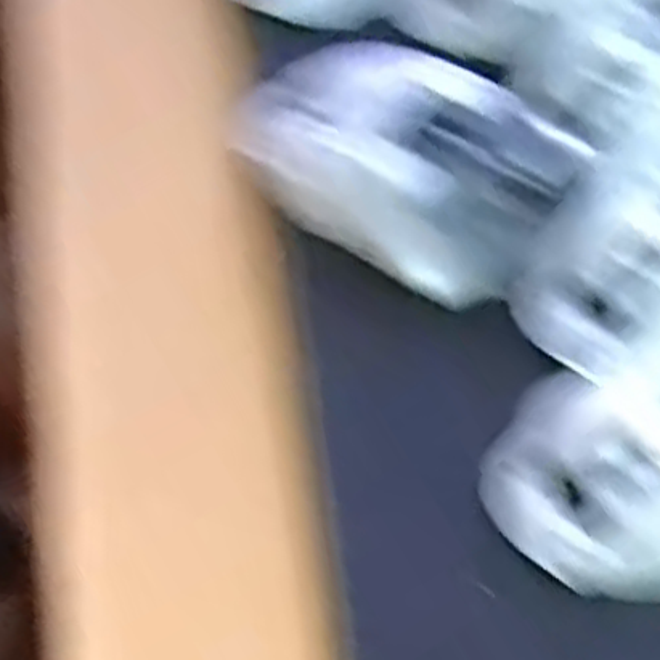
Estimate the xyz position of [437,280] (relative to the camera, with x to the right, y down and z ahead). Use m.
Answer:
(0.035, -0.016, 0.354)

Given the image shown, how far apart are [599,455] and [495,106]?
13.8 centimetres

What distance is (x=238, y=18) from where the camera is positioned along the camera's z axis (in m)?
0.431

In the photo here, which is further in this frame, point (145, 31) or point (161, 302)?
point (145, 31)

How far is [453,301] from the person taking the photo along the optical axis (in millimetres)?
356

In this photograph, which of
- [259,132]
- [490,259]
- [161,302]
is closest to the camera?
[161,302]

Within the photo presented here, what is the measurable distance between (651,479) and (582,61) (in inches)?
6.42

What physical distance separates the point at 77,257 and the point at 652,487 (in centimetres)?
16.1

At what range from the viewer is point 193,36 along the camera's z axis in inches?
15.11

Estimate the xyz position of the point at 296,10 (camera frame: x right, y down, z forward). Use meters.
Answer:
(-0.012, -0.123, 0.434)

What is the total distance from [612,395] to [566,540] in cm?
4.3

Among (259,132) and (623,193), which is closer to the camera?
(623,193)

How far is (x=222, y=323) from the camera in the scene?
13.51 inches

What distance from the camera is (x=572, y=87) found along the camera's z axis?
380 mm

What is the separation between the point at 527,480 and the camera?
11.95 inches

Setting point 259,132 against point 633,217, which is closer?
point 633,217

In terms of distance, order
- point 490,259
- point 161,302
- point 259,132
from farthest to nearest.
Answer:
point 259,132
point 490,259
point 161,302

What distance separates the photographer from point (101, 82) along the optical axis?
32.2cm

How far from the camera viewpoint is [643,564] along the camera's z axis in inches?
11.14

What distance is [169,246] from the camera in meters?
0.332

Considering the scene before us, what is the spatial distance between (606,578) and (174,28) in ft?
0.739

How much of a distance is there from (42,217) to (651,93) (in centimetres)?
21.1

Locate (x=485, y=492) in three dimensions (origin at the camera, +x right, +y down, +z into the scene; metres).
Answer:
(0.045, 0.047, 0.307)
